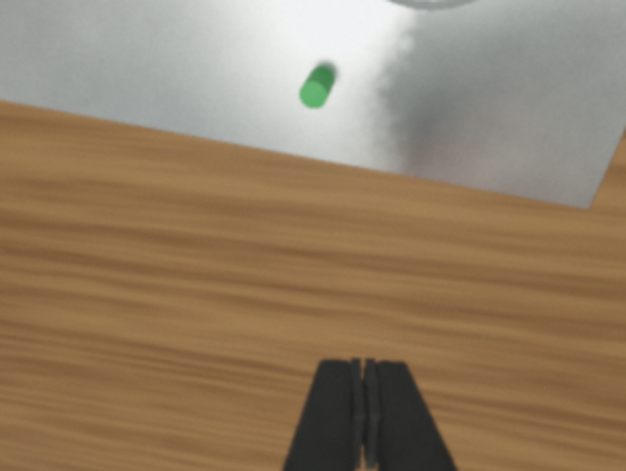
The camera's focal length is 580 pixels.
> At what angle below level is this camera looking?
approximately 50 degrees
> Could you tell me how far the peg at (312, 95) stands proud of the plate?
approximately 0.9 cm
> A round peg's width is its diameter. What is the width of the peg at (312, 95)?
approximately 0.7 cm
